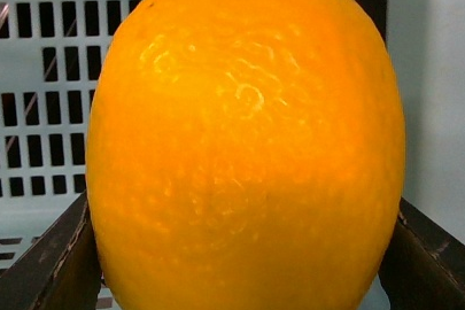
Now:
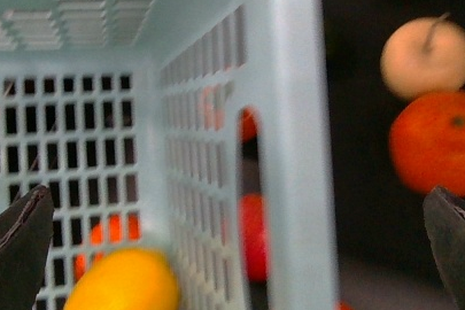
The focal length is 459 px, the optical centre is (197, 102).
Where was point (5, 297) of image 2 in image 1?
on the gripper
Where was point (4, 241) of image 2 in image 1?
on the gripper
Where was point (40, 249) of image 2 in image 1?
on the gripper
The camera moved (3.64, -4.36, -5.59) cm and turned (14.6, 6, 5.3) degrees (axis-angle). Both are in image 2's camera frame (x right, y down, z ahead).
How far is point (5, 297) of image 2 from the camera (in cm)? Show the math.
In image 1: it moves with the camera, so can't triangulate
Depth ≈ 8.0 cm
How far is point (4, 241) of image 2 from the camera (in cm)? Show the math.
In image 1: it moves with the camera, so can't triangulate
Depth ≈ 8.0 cm
